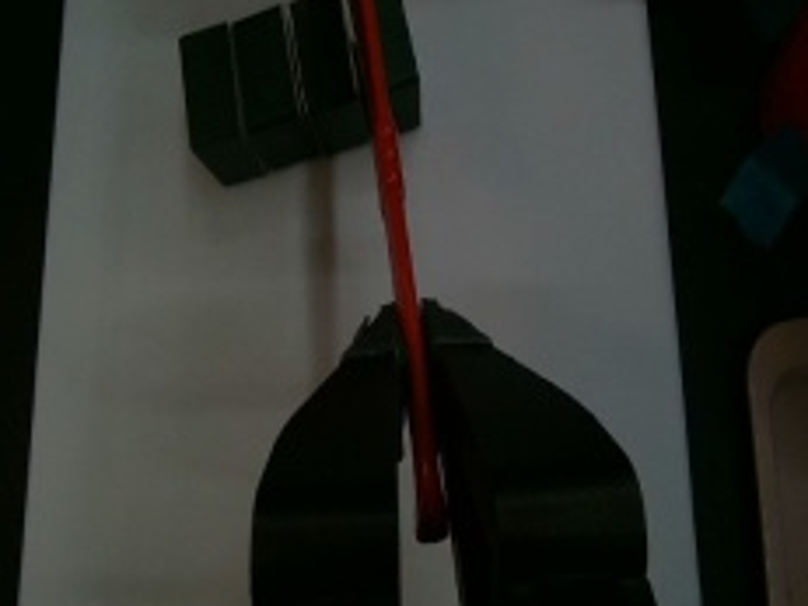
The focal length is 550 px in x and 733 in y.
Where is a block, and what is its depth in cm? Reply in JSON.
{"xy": [218, 141], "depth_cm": 21.3}
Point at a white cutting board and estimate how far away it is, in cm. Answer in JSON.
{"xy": [187, 317], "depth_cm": 23.9}
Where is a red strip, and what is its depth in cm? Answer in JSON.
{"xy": [431, 499], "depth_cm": 10.6}
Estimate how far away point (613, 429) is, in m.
0.221
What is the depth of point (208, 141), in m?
0.213
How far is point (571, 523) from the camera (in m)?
0.071
